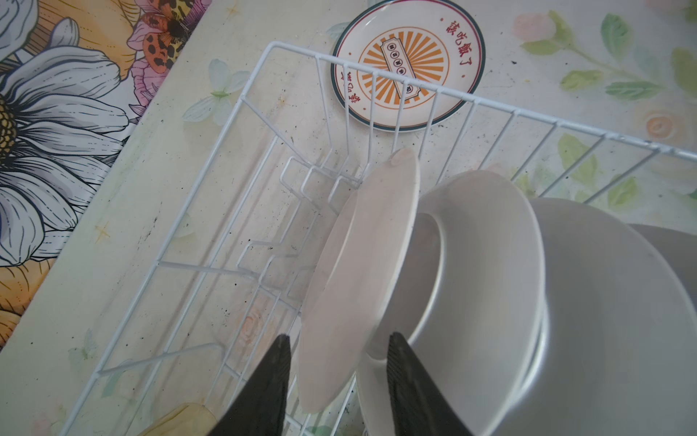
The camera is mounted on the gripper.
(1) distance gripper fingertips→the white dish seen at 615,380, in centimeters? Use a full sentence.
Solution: Measured from the fingertips, the white dish seen at 615,380 is 10 cm away.
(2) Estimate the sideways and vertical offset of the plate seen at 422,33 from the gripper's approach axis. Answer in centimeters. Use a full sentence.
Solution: To line the gripper up with the plate seen at 422,33 in its own frame, it should move 11 cm to the right and 13 cm up.
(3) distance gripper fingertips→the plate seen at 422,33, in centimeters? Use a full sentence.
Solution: Measured from the fingertips, the plate seen at 422,33 is 35 cm away.
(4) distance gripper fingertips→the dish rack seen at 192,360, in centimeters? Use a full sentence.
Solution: Measured from the fingertips, the dish rack seen at 192,360 is 28 cm away.
